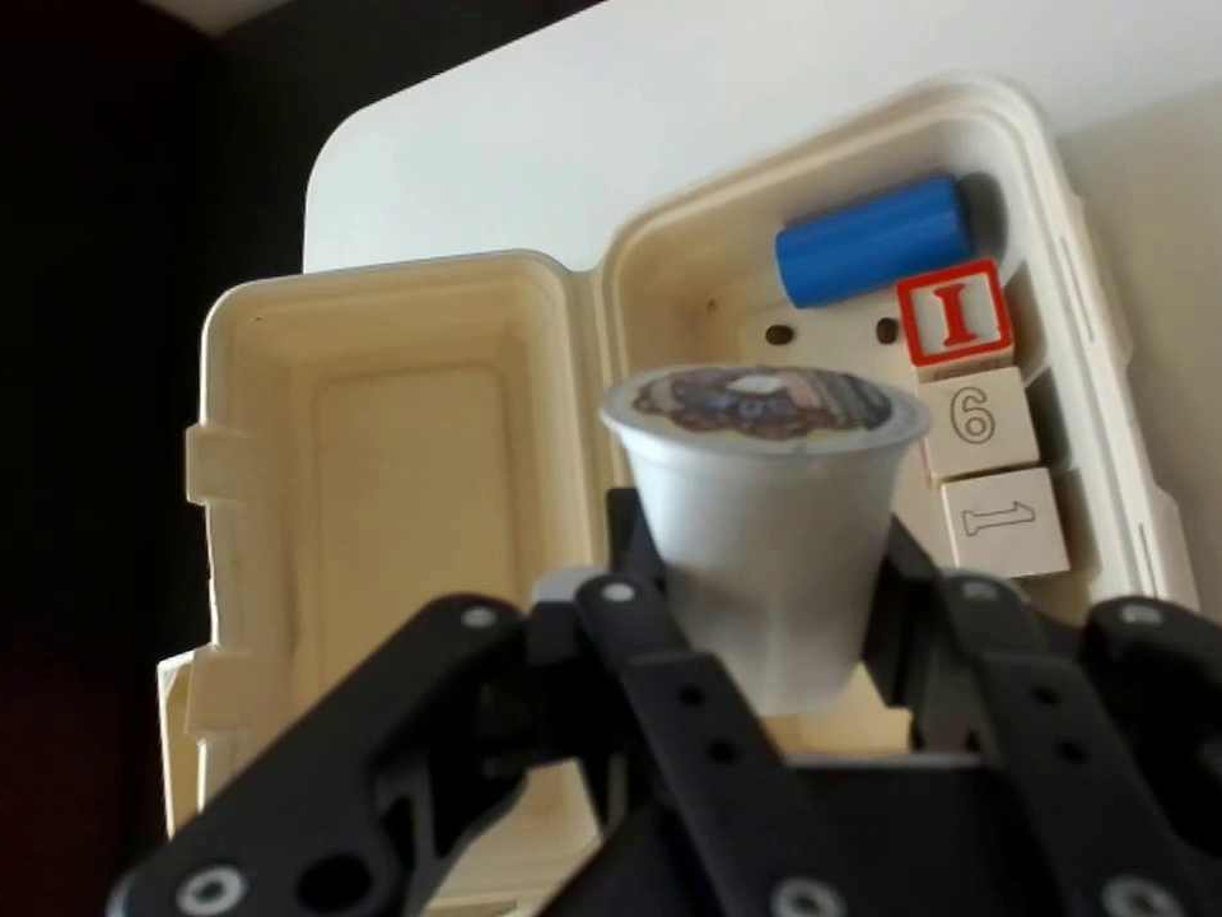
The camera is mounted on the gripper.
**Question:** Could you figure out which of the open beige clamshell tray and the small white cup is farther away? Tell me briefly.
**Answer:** The open beige clamshell tray, by depth.

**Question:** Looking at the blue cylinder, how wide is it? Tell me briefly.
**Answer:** Somewhere near 30 millimetres.

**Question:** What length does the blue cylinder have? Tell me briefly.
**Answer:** 63 millimetres.

